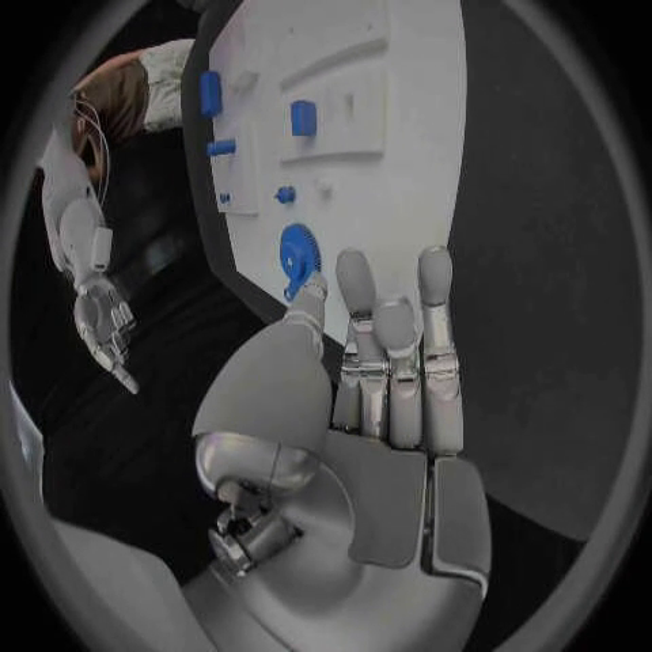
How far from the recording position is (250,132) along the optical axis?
167mm

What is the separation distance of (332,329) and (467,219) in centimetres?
17.1

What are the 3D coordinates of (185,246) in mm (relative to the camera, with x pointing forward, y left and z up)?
(901, 907, 405)

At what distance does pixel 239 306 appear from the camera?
3.469 feet

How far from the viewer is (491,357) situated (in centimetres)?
11.8

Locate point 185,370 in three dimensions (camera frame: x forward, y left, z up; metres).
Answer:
(0.713, 0.694, -0.164)

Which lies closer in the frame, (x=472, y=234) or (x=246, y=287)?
(x=472, y=234)

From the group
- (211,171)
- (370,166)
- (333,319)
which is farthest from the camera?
(211,171)

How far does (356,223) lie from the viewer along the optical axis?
0.15 metres

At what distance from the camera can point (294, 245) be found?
18.5 cm

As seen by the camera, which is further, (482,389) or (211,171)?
(211,171)

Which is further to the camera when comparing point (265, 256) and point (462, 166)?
point (265, 256)

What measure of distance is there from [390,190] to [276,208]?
0.478ft

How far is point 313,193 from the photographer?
162mm

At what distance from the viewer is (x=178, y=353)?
782 mm

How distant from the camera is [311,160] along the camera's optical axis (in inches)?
5.75

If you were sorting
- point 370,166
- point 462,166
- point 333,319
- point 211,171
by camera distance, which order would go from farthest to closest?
point 211,171
point 333,319
point 370,166
point 462,166

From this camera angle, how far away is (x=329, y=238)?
0.17 meters

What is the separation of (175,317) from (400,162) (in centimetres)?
140.8

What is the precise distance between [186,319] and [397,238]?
128.6 centimetres

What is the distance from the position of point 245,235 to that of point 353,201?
9.05 inches

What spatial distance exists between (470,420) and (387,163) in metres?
0.21

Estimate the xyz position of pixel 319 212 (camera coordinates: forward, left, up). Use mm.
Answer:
(168, 10, 90)
